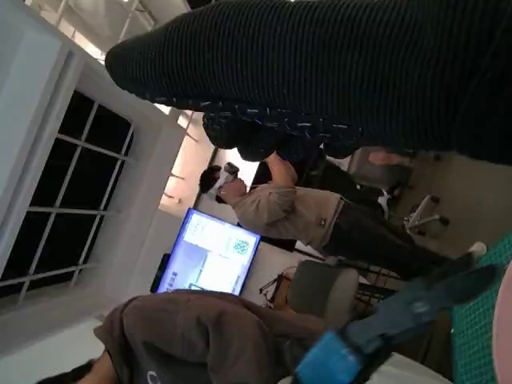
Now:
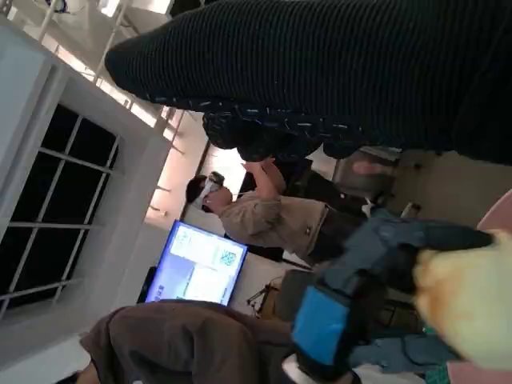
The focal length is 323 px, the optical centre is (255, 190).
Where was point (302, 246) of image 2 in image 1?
[316, 238]
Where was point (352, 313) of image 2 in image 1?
moved
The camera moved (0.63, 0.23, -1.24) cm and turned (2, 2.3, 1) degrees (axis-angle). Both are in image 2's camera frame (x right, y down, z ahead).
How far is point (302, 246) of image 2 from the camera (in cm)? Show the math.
Match in image 1: (316, 238)
Lens distortion: small
With the camera's turn undone = (316, 238) rotated by (-2, -2.3, -1) degrees = (304, 248)
Parallax in x = 304 − 302 = 2 px, too small to triangulate
Estimated depth ≈ 130.4 cm
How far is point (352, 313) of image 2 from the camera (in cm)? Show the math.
Match in image 1: it moved, so can't triangulate
Estimated depth ≈ 19.5 cm
